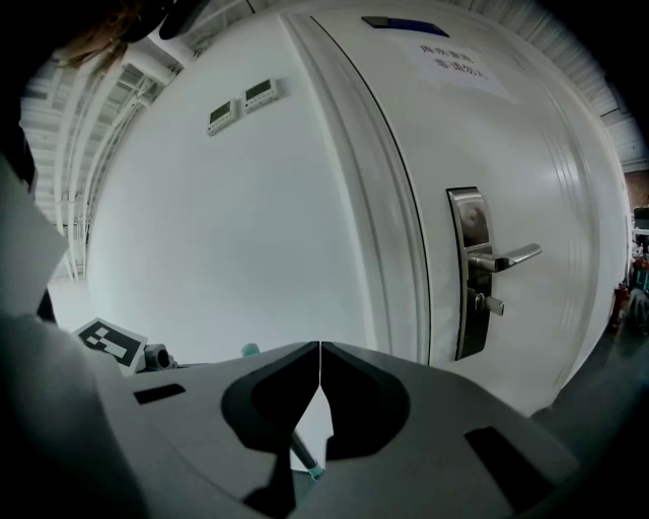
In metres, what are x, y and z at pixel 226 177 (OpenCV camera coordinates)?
(-0.204, -0.174, 0.264)

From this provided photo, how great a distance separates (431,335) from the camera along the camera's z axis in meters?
0.234

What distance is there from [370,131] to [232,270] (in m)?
0.357

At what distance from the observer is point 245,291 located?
0.923 feet

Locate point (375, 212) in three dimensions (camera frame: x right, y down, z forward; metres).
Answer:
(0.073, -0.071, 0.209)

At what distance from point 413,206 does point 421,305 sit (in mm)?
165

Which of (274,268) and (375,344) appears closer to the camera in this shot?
(375,344)

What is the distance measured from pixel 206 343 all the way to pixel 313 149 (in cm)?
52.2

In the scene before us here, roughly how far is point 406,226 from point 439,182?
0.101 m

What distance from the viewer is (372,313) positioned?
22.1 centimetres

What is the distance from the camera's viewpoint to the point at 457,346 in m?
0.224

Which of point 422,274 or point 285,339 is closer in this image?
point 422,274

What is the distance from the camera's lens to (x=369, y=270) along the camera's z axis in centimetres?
21.5

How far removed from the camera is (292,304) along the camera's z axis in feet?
0.879

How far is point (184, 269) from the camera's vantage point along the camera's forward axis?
1.017 ft

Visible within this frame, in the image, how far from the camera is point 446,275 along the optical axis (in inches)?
8.62
